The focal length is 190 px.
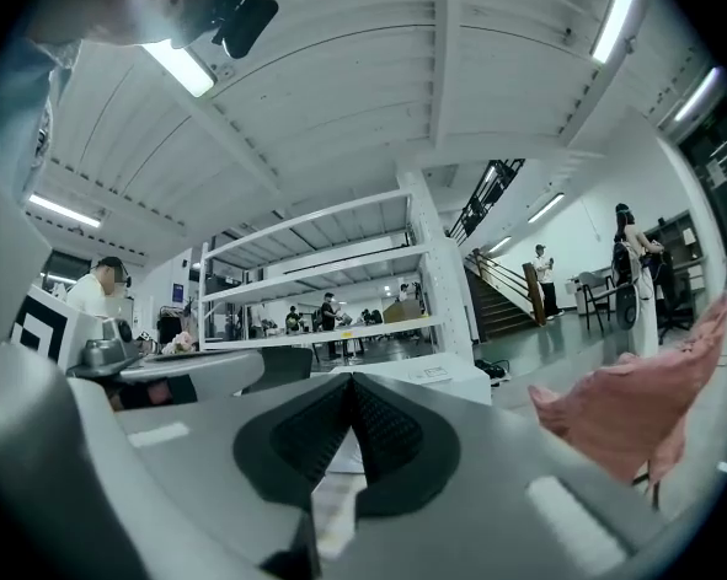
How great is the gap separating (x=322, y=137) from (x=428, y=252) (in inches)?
63.99

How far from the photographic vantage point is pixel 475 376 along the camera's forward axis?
344 mm

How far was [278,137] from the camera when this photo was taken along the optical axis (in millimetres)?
1401

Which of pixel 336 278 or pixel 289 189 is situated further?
pixel 289 189

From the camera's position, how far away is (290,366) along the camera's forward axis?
902mm

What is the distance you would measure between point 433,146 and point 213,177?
2562 mm

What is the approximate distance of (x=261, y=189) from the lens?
2.019 m

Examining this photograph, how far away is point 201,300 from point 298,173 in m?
1.763

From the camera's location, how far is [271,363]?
3.106ft

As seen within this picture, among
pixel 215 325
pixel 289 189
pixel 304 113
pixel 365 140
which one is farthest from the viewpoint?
pixel 215 325

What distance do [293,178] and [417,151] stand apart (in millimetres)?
1483

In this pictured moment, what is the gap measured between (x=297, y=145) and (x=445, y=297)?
2.008 m

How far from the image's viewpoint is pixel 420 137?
1.661 meters

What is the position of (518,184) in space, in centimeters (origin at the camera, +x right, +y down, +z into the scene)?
(288.4, -191.1, 257.1)

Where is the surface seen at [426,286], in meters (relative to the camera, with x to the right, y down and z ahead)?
(0.516, -0.024, 1.487)

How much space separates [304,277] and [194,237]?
2677 mm

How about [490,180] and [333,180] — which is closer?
[333,180]

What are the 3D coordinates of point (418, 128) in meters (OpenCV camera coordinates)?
(0.603, -1.711, 1.546)

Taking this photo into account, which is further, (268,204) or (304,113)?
(268,204)

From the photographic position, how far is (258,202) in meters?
2.064

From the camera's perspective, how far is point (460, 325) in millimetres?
1333

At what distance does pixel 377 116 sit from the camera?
1378 mm

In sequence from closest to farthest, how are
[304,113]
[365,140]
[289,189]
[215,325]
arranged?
[304,113], [365,140], [289,189], [215,325]
